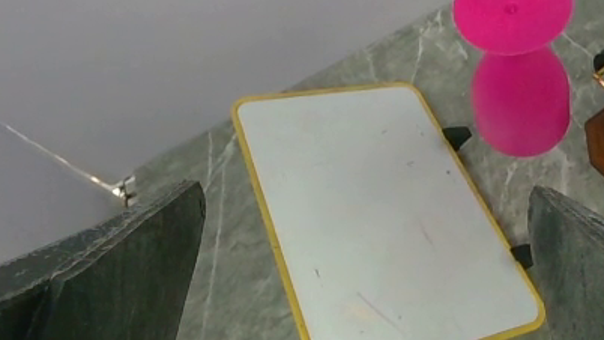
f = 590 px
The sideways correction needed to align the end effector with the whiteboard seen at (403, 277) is 25 mm to the right.
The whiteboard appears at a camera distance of 496 mm.
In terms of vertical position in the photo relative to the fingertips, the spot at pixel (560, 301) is further down.
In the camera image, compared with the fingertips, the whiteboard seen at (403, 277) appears lower.
